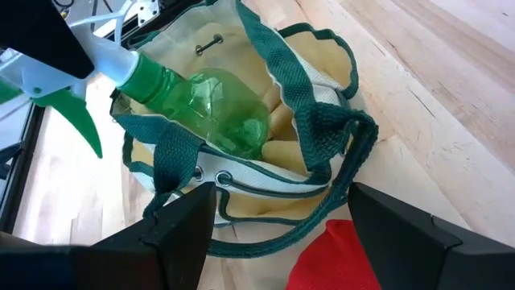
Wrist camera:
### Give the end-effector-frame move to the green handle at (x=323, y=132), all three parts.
right by 0.8 inches, then up by 0.8 inches, then forward by 0.8 inches

